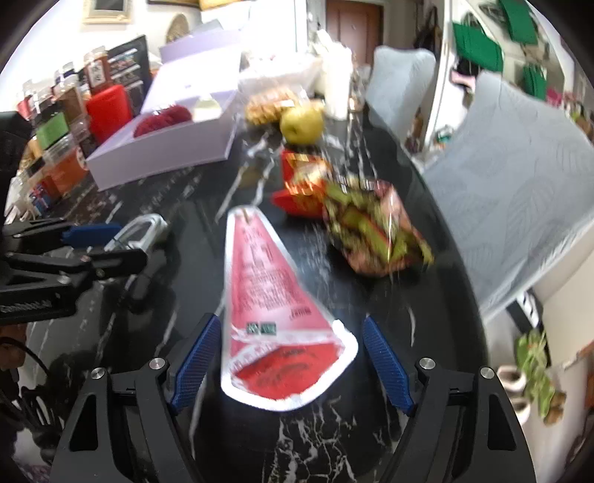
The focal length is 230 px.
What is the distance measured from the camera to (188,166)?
10.29 inches

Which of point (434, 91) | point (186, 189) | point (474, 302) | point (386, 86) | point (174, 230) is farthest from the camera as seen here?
point (434, 91)

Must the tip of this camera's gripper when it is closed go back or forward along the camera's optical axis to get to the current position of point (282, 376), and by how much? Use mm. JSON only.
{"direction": "back", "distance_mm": 21}

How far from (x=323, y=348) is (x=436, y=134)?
2100mm

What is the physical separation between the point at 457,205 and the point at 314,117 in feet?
1.149

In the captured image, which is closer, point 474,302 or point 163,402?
point 163,402

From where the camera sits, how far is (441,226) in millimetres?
182

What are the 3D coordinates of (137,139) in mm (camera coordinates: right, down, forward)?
(-197, -147, 217)

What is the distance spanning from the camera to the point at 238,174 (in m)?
0.238

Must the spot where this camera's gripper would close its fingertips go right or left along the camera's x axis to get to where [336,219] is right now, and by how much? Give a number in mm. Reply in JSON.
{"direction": "right", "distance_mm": 26}

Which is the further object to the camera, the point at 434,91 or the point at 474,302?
the point at 434,91

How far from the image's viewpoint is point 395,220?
0.112 metres

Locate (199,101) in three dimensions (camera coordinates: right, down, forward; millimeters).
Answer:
(-152, -250, 293)

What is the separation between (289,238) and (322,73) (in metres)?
0.432

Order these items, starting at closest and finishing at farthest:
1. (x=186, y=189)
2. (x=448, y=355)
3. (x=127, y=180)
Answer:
(x=448, y=355), (x=186, y=189), (x=127, y=180)

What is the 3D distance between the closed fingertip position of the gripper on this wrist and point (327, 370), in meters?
0.037

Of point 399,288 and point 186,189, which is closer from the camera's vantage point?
point 399,288

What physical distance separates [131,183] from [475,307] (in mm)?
410

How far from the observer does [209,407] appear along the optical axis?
97 millimetres

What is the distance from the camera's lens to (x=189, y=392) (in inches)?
2.67

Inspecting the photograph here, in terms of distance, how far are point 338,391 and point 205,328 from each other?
7.5 centimetres

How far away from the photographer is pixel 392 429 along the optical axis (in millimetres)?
85

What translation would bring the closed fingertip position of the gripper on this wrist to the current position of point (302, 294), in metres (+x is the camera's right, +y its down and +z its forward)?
(0.005, -0.011, 0.010)

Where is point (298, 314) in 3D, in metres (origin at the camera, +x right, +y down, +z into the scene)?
(0.004, 0.035, 0.130)

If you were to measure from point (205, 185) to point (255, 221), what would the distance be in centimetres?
9.1

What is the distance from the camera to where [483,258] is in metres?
0.294

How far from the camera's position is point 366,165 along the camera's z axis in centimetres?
24.5
